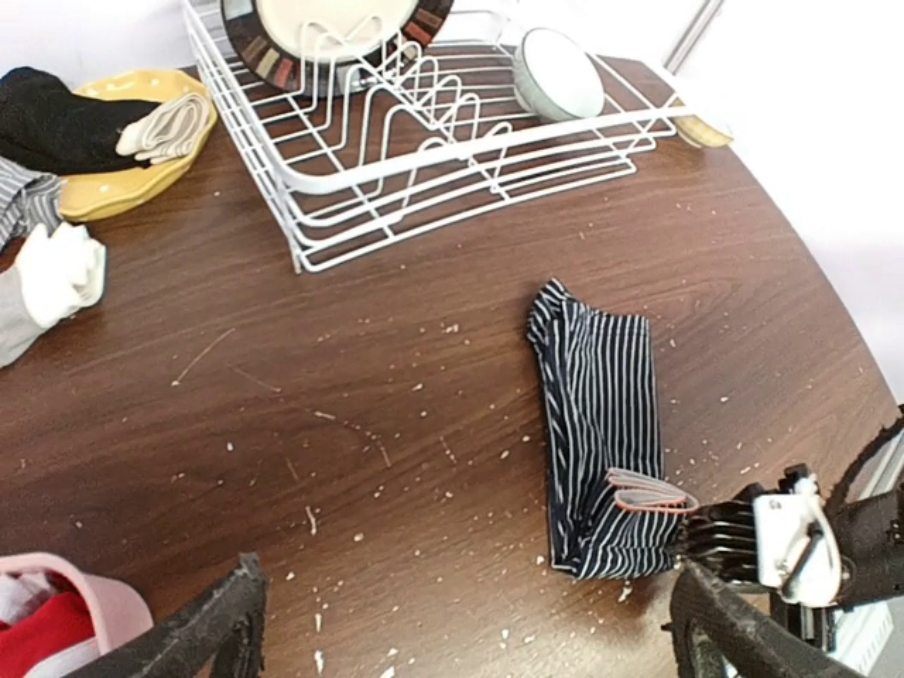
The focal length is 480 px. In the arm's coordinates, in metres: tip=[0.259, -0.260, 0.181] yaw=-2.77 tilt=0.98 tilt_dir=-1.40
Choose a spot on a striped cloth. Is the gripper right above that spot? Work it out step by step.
Striped cloth: at (595, 356)
Spot straight below the gripper: (383, 595)
Offset right in the picture ≈ 0.138 m
Offset up in the picture ≈ 0.165 m
Picture right, in the arm's axes = (cos(yaw), sin(yaw)) = (cos(-2.77), sin(-2.77)) = (-0.932, -0.363)
Picture up, in the arm's axes = (-sin(yaw), cos(yaw)) = (0.363, -0.932)
Move = offset right × picture right + offset up × picture up = 0.138 × (-0.932, -0.363) + 0.165 × (0.363, -0.932) = (-0.069, -0.204) m
Goal = tip + move = (0.259, -0.260) + (-0.069, -0.204) = (0.190, -0.464) m
Distance to move = √((-0.069)² + (-0.204)²) = 0.215 m
Lined up (within 0.02 m)? 0.215 ≥ 0.02, so no
